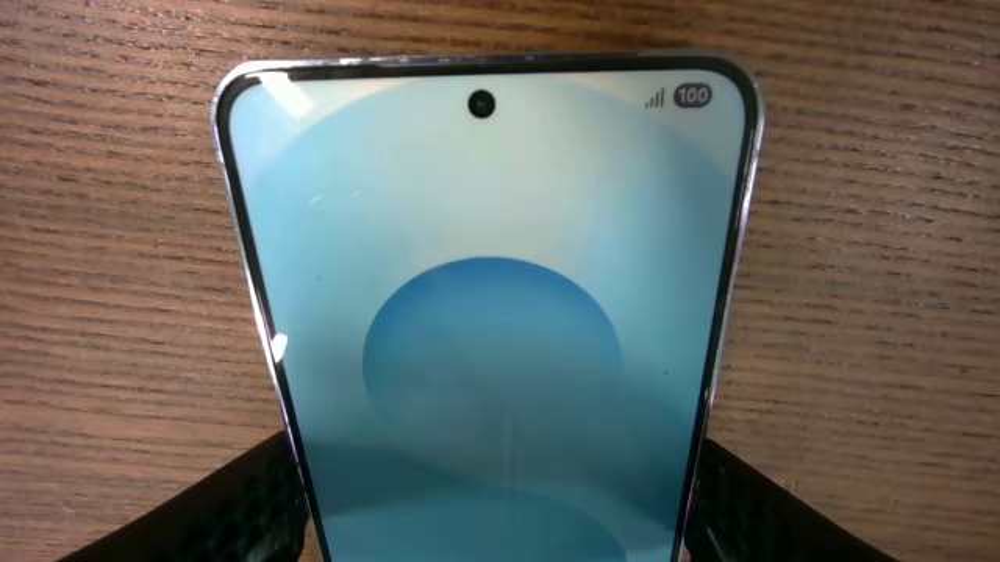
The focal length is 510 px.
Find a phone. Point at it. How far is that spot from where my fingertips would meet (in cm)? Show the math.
Where the fingertips would meet: pixel (496, 461), depth ≈ 9.5 cm
Phone: pixel (488, 202), depth ≈ 6.9 cm
Forward = object depth − fingertip depth = 6.9 − 9.5 = -2.6 cm
Right of the fingertips ≈ -0.1 cm
Down from the fingertips ≈ -4.5 cm
Total distance = √(forward² + right² + down²) = √((-2.6)² + (-0.1)² + (-4.5)²) = 5.2 cm
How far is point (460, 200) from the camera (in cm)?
6.9
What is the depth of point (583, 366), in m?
0.080
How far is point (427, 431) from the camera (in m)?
0.084
